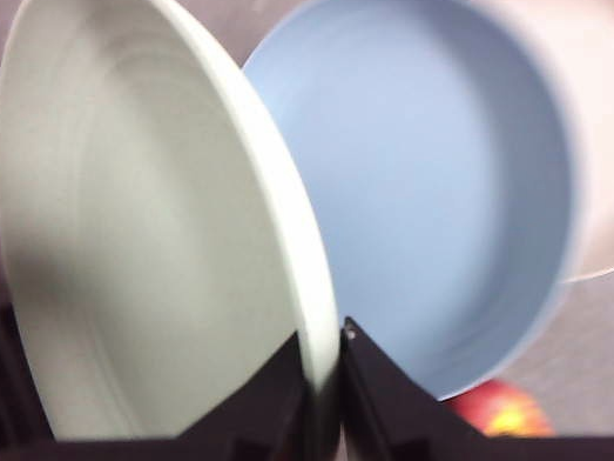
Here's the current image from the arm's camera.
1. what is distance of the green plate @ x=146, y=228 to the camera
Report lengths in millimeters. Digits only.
189
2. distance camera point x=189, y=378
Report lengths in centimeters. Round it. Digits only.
19
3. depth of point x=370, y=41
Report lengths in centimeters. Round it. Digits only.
27
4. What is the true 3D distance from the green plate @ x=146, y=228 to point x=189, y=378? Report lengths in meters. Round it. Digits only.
0.05
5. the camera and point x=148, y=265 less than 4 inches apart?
No.
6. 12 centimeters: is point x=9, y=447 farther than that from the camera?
Yes.
